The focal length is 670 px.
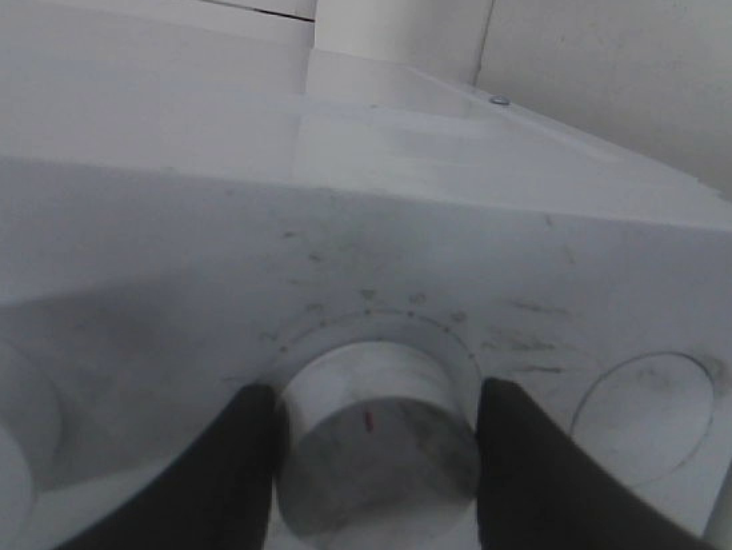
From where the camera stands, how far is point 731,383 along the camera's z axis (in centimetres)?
15.1

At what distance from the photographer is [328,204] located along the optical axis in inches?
4.47

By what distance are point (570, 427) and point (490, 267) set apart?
1.76 inches

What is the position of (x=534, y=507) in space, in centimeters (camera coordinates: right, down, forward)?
(2.2, 3.0, 8.7)

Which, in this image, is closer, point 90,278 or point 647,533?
point 647,533

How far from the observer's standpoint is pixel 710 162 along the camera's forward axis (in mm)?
200

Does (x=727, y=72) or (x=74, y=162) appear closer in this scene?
(x=74, y=162)

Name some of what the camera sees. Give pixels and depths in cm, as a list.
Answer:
- flat round button (643,417): 14.9 cm

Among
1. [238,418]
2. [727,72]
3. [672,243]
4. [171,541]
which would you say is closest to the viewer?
[171,541]

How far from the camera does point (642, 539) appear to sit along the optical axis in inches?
2.84

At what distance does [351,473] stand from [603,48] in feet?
0.70

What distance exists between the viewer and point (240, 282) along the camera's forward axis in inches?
4.54

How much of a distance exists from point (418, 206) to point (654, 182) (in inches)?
3.20

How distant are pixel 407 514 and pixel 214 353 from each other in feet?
0.14

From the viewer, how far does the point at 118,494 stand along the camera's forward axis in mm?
126

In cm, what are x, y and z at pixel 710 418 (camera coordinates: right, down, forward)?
(7.9, 3.3, 15.3)

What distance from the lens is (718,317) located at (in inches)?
5.61

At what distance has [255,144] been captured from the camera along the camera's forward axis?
0.422 feet
